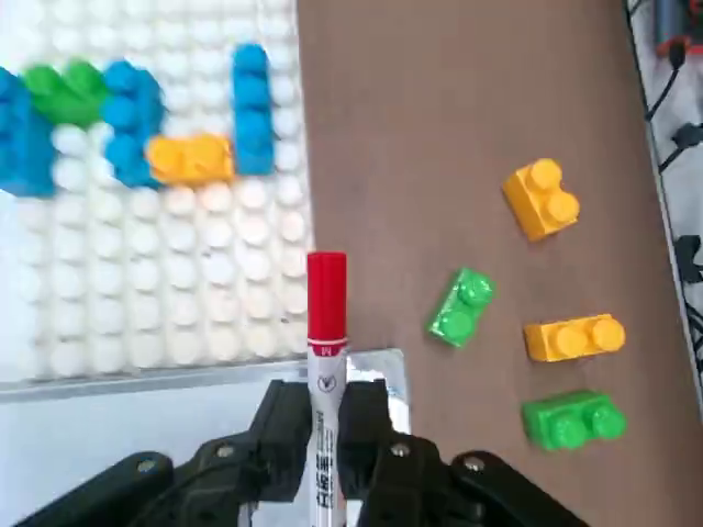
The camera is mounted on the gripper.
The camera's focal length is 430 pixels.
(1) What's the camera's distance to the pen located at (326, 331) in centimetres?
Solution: 13.0 cm.
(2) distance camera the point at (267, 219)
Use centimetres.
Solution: 36.6 cm.
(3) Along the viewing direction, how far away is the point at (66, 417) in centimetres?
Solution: 34.3 cm.
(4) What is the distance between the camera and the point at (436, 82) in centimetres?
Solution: 42.7 cm.
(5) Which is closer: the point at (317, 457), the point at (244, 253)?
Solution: The point at (317, 457).
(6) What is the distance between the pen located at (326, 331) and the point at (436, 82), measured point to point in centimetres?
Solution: 37.3 cm.
